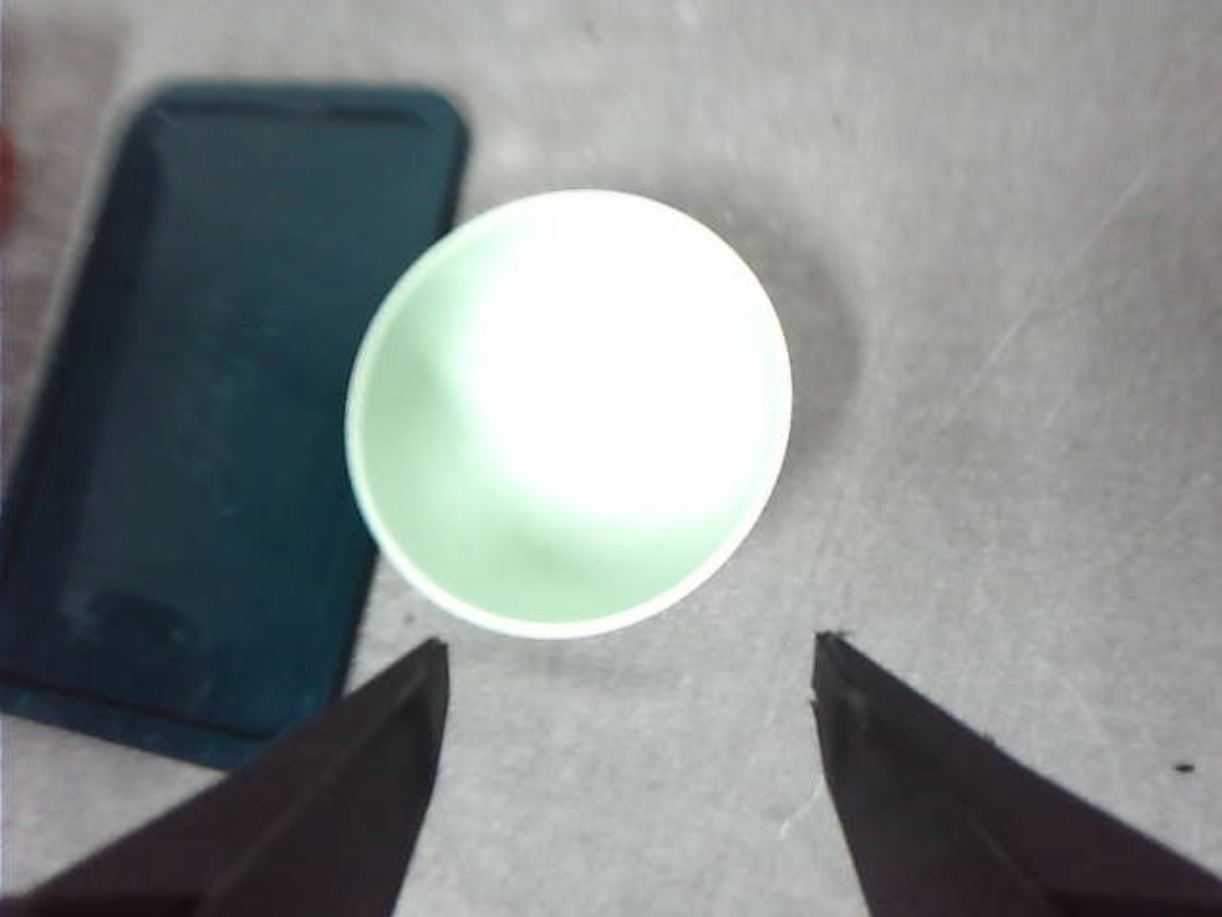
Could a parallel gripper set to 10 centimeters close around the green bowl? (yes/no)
No
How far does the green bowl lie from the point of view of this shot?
Approximately 31.6 centimeters
